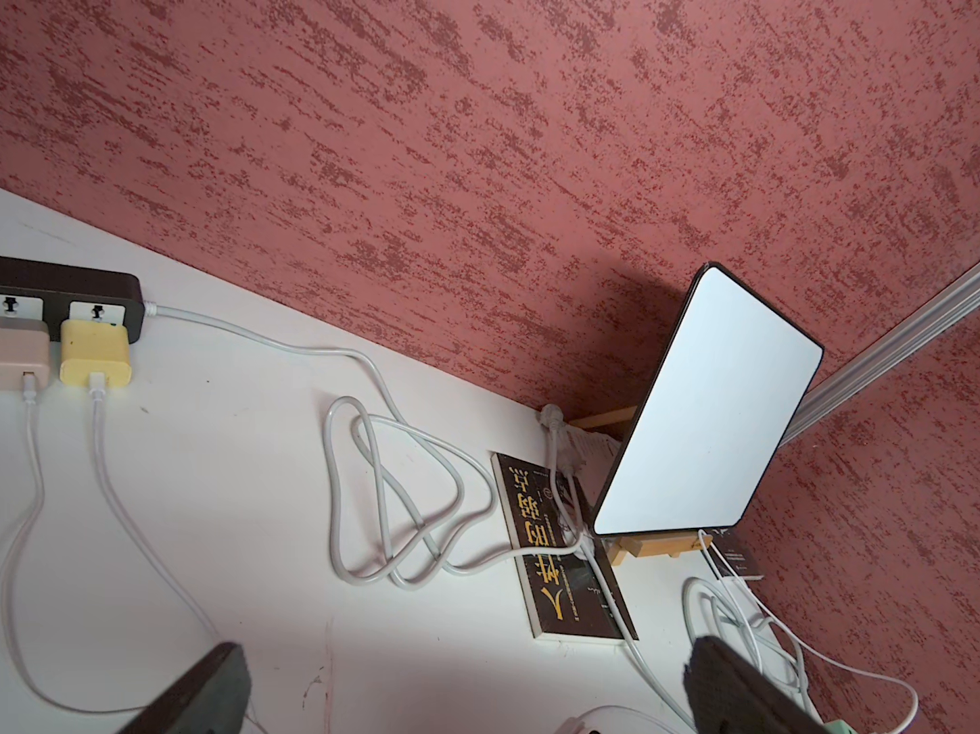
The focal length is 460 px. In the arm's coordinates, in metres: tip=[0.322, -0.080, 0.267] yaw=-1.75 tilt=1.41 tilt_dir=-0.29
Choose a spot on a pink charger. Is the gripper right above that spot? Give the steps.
Pink charger: pixel (7, 351)
Where the gripper would land: below the image
Offset right in the image ≈ -0.227 m
Offset up in the image ≈ 0.221 m
Image right, in the arm's axes = (cos(yaw), sin(yaw)) = (cos(-1.75), sin(-1.75)) = (-0.178, -0.984)
Image up, in the arm's axes = (-sin(yaw), cos(yaw)) = (0.984, -0.178)
Move = offset right × image right + offset up × image up = -0.227 × (-0.178, -0.984) + 0.221 × (0.984, -0.178) = (0.258, 0.184) m
Target = tip + move = (0.322, -0.080) + (0.258, 0.184) = (0.580, 0.104) m
Distance to move = √(0.258² + 0.184²) = 0.317 m
Lined up (within 0.02 m)? 0.317 ≥ 0.02, so no
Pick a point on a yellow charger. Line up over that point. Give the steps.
Yellow charger: pixel (97, 351)
Where the gripper would land: below the image
Offset right in the image ≈ -0.190 m
Offset up in the image ≈ 0.252 m
Image right, in the arm's axes = (cos(yaw), sin(yaw)) = (cos(-1.75), sin(-1.75)) = (-0.178, -0.984)
Image up, in the arm's axes = (-sin(yaw), cos(yaw)) = (0.984, -0.178)
Move = offset right × image right + offset up × image up = -0.190 × (-0.178, -0.984) + 0.252 × (0.984, -0.178) = (0.282, 0.142) m
Target = tip + move = (0.322, -0.080) + (0.282, 0.142) = (0.604, 0.062) m
Distance to move = √(0.282² + 0.142²) = 0.316 m
Lined up to begin with (within 0.02 m)? 0.316 ≥ 0.02, so no
